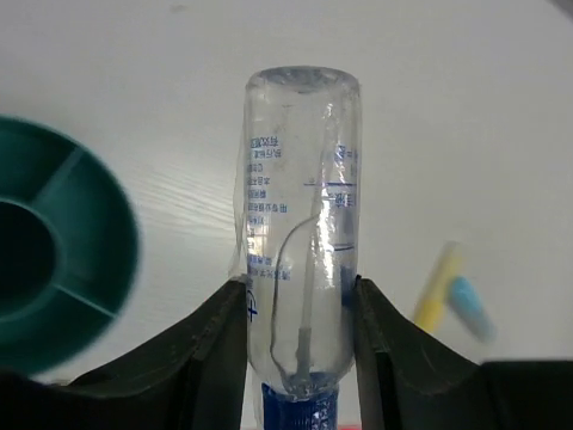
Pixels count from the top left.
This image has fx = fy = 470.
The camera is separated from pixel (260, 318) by 13.0 centimetres.
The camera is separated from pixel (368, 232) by 47.6 centimetres.
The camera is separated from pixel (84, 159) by 28.1 centimetres.
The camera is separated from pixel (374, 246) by 48.0 centimetres.
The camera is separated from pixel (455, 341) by 54.1 centimetres.
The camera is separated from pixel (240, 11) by 40.6 centimetres.
